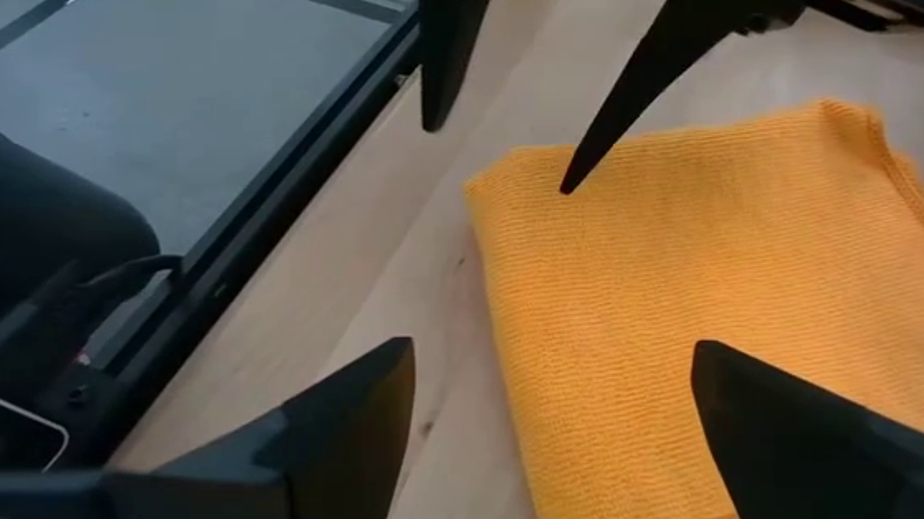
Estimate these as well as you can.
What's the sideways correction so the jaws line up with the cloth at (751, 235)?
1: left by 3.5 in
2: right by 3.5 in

2

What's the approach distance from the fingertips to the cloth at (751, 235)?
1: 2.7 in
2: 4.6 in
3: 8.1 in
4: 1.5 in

2

